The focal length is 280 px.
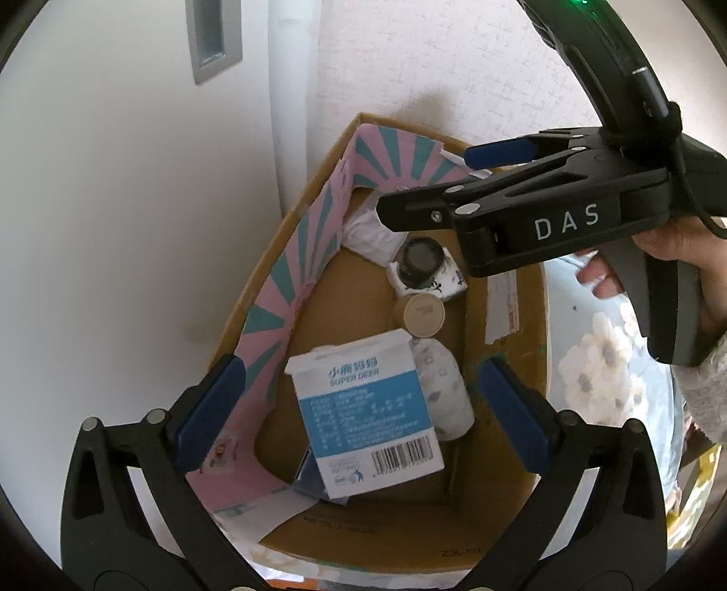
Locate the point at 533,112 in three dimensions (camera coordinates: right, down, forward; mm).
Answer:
(168, -177, 199)

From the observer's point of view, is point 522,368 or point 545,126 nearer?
point 522,368

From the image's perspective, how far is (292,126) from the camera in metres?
0.240

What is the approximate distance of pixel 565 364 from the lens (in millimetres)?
276

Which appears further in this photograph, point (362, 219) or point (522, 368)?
point (362, 219)

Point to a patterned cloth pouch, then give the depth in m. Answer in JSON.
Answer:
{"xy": [445, 391], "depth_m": 0.177}

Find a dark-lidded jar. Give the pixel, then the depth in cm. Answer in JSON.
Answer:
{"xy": [420, 257], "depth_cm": 24.0}

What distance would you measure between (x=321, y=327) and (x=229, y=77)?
0.729 feet

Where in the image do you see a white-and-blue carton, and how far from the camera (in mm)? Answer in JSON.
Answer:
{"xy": [368, 418], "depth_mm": 148}

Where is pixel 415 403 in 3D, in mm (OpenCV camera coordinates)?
(30, 64, 151)

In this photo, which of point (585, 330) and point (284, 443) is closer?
point (284, 443)

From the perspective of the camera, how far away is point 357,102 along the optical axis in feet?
0.828

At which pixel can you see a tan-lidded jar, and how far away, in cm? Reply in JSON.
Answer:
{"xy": [425, 314], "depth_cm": 22.7}

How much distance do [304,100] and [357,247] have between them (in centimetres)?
16.3

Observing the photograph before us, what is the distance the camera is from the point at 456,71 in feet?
0.643

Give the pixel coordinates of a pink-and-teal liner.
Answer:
(314, 255)

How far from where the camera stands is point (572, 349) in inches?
11.29

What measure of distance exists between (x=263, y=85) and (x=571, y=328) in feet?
1.437

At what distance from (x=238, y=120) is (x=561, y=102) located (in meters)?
0.293

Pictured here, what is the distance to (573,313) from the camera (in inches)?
12.28

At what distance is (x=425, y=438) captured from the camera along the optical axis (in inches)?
5.63

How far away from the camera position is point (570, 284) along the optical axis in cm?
33.7
